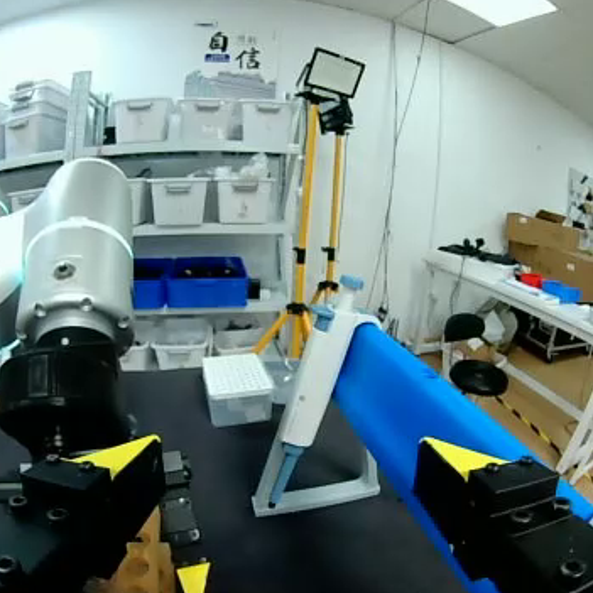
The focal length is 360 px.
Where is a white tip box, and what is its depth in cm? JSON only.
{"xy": [233, 386], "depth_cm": 55.7}
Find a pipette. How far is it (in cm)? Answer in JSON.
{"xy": [310, 386], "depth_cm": 27.1}
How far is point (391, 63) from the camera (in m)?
2.11
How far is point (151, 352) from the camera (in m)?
1.85
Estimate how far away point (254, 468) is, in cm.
46.6
